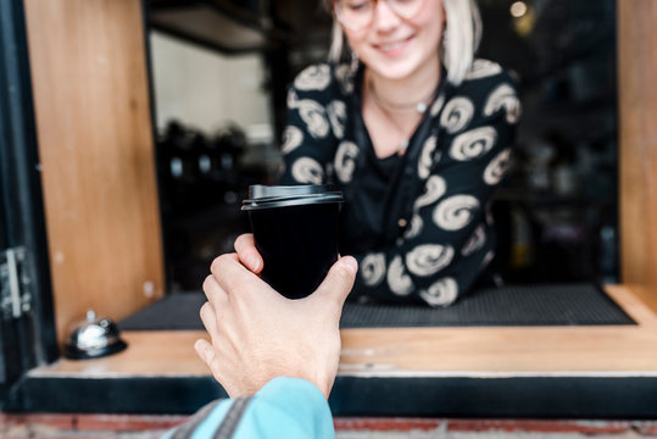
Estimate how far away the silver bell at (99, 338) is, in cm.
109.6
